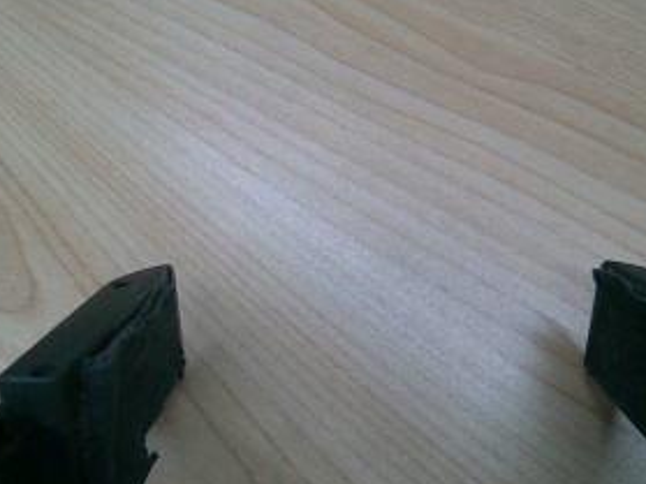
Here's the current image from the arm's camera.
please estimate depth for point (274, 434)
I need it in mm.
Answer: 96 mm or so.
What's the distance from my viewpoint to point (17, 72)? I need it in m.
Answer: Roughly 0.147 m.
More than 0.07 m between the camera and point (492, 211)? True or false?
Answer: True
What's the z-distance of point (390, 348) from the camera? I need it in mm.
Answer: Its depth is about 104 mm.
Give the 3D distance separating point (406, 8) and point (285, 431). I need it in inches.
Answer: I'd say 5.1 in.
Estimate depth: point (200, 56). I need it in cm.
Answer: Close to 14.9 cm.
